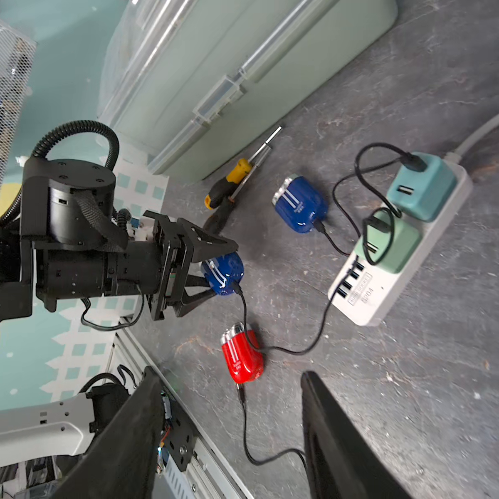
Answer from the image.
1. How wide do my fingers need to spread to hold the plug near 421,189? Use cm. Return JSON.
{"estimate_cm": 5}
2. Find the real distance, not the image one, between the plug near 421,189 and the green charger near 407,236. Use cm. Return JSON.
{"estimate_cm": 4}
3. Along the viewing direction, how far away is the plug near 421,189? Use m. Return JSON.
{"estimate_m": 0.21}
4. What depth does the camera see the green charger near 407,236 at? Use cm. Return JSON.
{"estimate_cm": 23}
